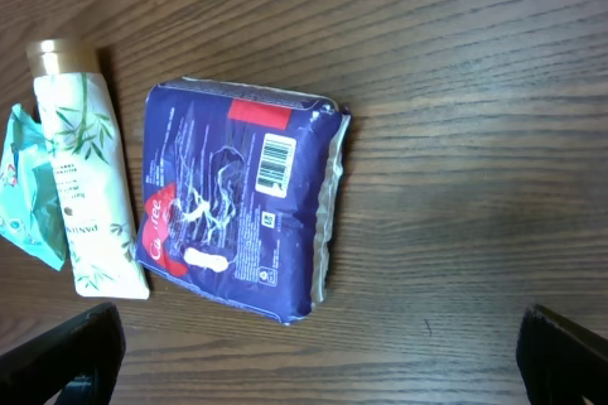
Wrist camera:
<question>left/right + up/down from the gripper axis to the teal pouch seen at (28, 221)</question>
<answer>25 cm left; 11 cm down</answer>
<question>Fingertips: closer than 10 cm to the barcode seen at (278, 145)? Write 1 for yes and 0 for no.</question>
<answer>0</answer>
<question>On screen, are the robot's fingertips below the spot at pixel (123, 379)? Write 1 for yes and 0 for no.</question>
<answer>0</answer>
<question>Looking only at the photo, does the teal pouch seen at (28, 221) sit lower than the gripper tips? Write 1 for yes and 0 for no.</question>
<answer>0</answer>
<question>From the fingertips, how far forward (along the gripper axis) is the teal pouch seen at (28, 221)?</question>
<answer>23 cm</answer>
